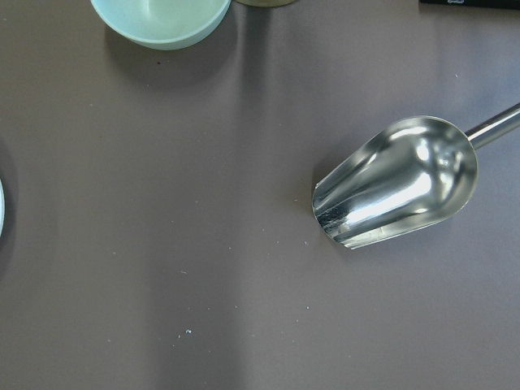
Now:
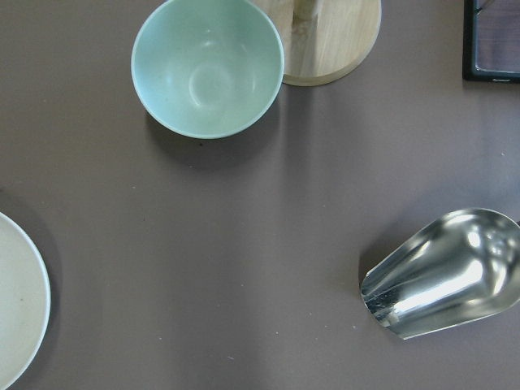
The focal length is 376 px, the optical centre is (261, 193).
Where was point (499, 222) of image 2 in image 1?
[447, 133]
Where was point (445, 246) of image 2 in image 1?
[394, 159]
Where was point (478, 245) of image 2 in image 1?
[426, 158]
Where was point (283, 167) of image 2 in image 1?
[240, 86]
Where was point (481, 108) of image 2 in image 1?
[436, 30]
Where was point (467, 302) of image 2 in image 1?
[414, 213]
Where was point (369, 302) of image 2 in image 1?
[319, 217]
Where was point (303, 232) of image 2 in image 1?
[258, 150]
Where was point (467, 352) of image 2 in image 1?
[417, 268]
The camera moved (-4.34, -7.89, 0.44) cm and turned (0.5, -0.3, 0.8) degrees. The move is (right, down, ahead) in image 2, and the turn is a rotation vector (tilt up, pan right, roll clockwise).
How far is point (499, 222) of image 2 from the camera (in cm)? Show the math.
Match in image 1: (447, 133)
Lens distortion: small
With the camera's turn undone = (447, 133) rotated by (-0.5, 0.3, -0.8) degrees = (448, 134)
Shift in y = 134 - 222 = -88 px
Pixels from centre = 134 - 193 = -59 px
Depth = (focal length · move down - pixels from centre · move ahead) / shift = (376 · (-7.89) - (-59) · 0.44) / (-88) = (-2966.64 - (-25.96)) / (-88) = -2940.68 / (-88) = 33.4 cm
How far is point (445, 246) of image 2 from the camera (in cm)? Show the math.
Match in image 1: (394, 159)
Lens distortion: small
With the camera's turn undone = (394, 159) rotated by (-0.5, 0.3, -0.8) degrees = (396, 160)
Shift in y = 160 - 246 = -86 px
Pixels from centre = 160 - 193 = -33 px
Depth = (focal length · move down - pixels from centre · move ahead) / shift = (376 · (-7.89) - (-33) · 0.44) / (-86) = (-2966.64 - (-14.52)) / (-86) = -2952.12 / (-86) = 34.3 cm
